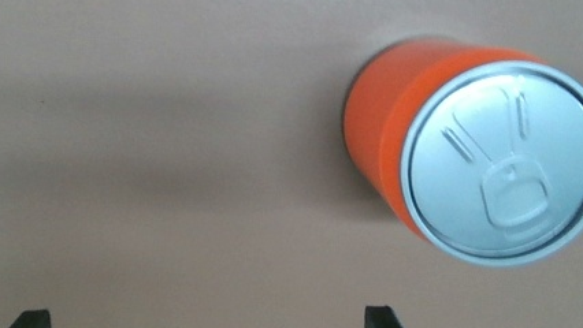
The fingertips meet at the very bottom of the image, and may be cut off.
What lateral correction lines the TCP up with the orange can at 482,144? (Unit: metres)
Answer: Close to 0.197 m right.
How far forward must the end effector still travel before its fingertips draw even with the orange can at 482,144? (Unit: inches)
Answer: Something like 9.7 in.
